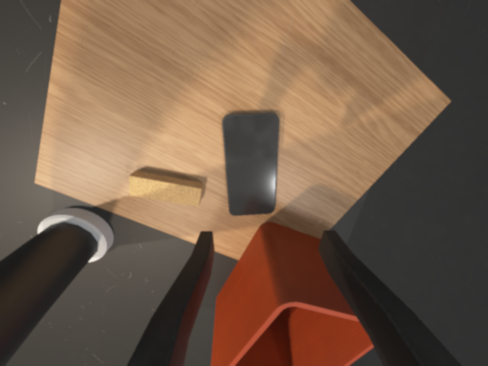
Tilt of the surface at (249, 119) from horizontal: 1 deg
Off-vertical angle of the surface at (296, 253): 0 deg
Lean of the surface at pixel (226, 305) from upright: 0 deg
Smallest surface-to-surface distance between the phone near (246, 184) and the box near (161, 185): 33 millimeters
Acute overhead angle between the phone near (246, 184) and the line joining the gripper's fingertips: 88 deg
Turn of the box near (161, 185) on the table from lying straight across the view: 14 deg
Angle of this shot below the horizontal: 65 deg
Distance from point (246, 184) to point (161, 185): 112 millimeters
